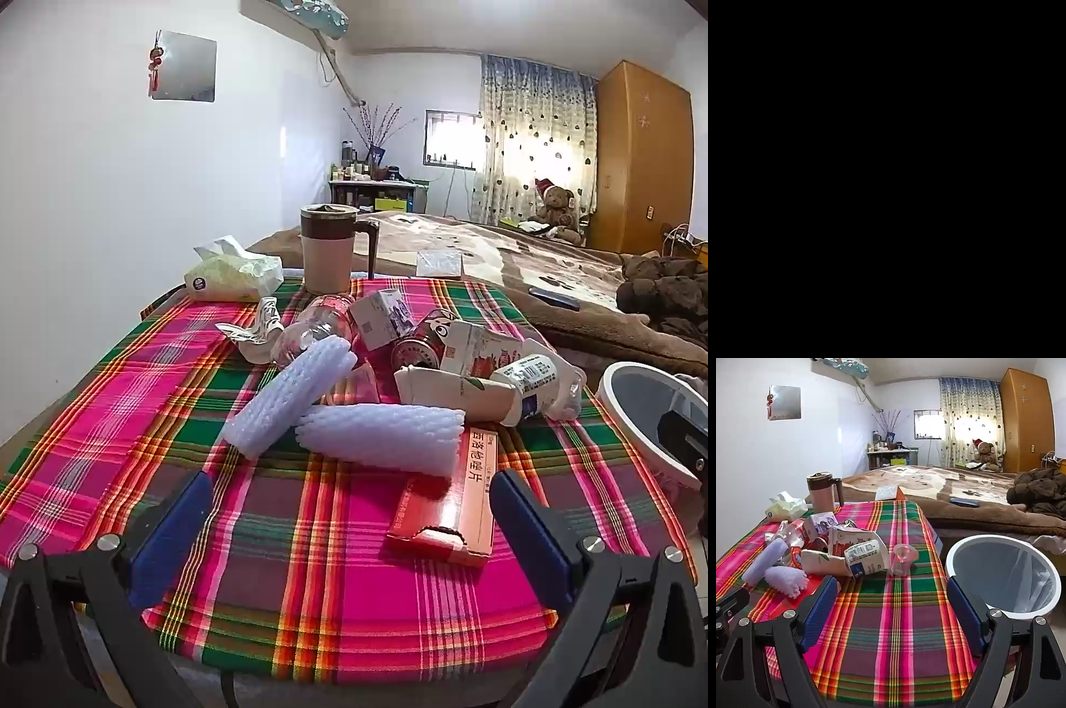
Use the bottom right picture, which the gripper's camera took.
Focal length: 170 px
Input: how far the barcoded paper cup at column 866, row 556 from the phone at column 964, row 502
Tell me briefly.
Output: They're about 26.0 inches apart.
Input: Which object has the greater depth, the phone at column 964, row 502 or the bed at column 951, row 483? Tell me briefly.
Output: The bed, by depth.
Input: From where this photo was taken, how far away is the barcoded paper cup at column 866, row 556? Tell me briefly.
Output: Around 9.8 inches.
Input: distance from camera to the surface at column 775, row 556? Tell me briefly.
Output: It's about 10.2 inches away.
Input: What's the distance to the white lined bin at column 987, row 539 from the camera position? Tell me briefly.
Output: Looks like 14.0 inches.
